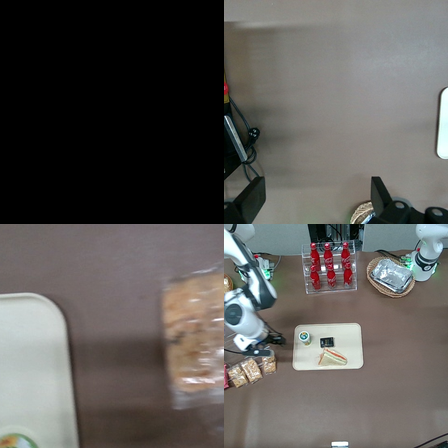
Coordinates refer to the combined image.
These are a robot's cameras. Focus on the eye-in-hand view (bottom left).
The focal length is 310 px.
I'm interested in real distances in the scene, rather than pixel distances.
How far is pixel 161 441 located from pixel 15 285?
21.2cm

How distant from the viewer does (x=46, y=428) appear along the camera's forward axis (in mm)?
328

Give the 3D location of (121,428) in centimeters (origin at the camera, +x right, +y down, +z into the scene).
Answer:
(1.0, 9.5, 31.7)

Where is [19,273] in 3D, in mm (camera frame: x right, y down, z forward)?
(-87, -59, 315)

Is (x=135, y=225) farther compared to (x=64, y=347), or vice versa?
(x=64, y=347)

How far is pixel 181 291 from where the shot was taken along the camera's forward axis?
268 mm

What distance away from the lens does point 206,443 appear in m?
0.304

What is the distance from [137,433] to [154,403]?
0.122ft

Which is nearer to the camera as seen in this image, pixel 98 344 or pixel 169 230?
pixel 169 230

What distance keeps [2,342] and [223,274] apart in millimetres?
222

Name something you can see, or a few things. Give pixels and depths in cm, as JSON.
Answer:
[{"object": "tray", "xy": [8, 371], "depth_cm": 32.7}]

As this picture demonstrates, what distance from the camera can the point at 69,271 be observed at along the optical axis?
0.307 meters

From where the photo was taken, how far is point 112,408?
316mm

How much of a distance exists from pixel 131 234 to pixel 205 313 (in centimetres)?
10.4

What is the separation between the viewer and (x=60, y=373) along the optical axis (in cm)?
31.8

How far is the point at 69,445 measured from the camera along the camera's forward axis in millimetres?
324

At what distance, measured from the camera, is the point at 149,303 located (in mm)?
298

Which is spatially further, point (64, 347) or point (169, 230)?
point (64, 347)
